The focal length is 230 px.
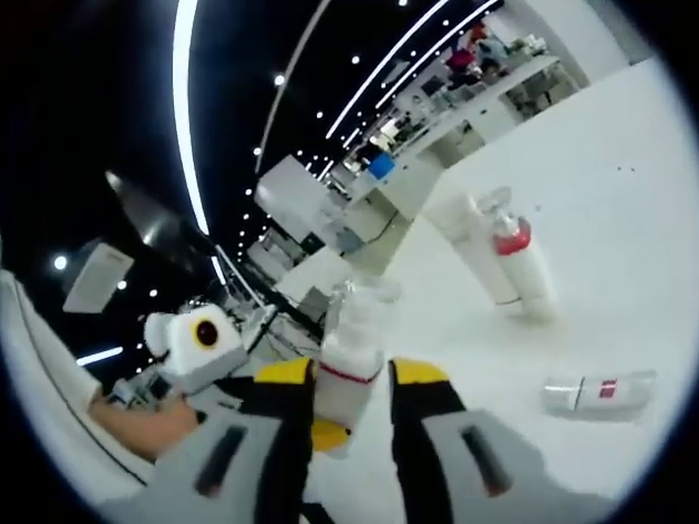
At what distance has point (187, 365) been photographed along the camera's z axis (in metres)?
0.151

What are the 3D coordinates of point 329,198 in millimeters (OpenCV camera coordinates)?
(-372, -1176, 4212)

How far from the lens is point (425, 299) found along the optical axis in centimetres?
45.1

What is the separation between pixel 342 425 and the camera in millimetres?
98

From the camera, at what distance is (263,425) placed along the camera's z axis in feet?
0.182

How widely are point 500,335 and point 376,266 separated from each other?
2.800 m

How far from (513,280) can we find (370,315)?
0.181 metres

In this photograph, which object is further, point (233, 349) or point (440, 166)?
point (440, 166)

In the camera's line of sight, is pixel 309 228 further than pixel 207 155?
Yes

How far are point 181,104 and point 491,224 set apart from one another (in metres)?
2.223

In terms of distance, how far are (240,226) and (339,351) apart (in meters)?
5.719

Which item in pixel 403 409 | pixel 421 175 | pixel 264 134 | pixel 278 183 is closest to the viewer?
pixel 403 409

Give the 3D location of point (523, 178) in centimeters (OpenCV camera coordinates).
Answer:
(42.5, -20.2, 42.4)

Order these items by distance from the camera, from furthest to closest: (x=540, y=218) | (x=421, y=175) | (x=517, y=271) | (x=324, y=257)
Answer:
1. (x=421, y=175)
2. (x=324, y=257)
3. (x=540, y=218)
4. (x=517, y=271)

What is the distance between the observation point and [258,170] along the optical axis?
429.2cm

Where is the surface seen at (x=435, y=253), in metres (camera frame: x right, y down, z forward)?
(0.214, -0.022, 0.550)

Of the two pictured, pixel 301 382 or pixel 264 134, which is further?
pixel 264 134

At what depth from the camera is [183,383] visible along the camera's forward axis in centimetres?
14.5

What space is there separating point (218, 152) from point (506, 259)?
12.388 feet

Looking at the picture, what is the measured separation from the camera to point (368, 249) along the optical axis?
3.893m

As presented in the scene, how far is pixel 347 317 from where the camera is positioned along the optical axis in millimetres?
95

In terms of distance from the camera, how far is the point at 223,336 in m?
0.185

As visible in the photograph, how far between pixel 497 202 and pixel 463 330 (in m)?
0.218
